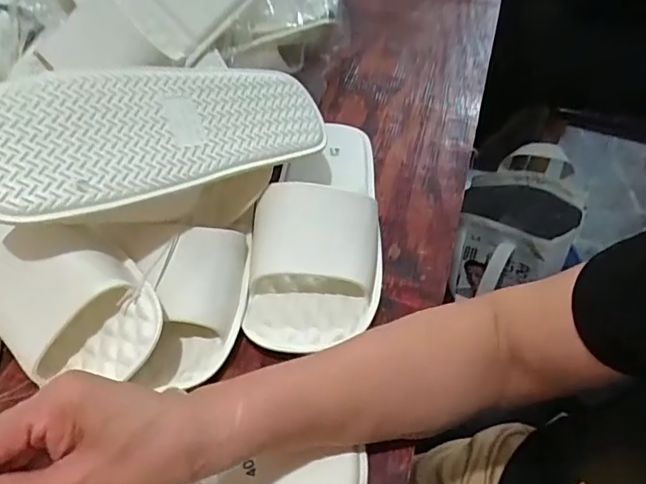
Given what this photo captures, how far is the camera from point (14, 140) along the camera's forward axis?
32.0cm

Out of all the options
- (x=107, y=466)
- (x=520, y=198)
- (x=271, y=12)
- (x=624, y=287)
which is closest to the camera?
(x=107, y=466)

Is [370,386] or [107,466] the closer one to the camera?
[107,466]

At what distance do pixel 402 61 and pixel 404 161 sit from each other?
20.4 centimetres

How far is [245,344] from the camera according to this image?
0.388 meters

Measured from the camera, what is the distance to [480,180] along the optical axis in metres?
0.970

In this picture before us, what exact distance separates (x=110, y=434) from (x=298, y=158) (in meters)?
0.252

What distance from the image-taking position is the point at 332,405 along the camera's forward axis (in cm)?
30.1

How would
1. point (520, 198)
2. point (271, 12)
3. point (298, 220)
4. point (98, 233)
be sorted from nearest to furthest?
point (98, 233) → point (298, 220) → point (271, 12) → point (520, 198)

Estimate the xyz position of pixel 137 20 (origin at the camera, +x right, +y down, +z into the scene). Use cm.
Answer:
(-17.1, -20.5, 49.5)

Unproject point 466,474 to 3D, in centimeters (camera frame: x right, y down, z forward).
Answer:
(13.1, 21.2, 49.2)

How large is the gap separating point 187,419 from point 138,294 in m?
0.114

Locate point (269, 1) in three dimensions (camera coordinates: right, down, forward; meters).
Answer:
(-0.048, -0.216, 0.481)

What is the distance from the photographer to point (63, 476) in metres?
0.235

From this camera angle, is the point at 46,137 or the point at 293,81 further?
the point at 293,81

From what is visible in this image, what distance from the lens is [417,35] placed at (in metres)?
0.691

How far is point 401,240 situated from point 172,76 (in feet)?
0.731

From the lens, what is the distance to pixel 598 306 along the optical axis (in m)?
0.305

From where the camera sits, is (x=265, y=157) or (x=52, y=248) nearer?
(x=52, y=248)

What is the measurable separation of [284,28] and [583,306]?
13.45 inches

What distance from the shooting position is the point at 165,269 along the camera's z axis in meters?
0.376

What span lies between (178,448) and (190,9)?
1.228ft

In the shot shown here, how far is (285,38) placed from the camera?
500 millimetres
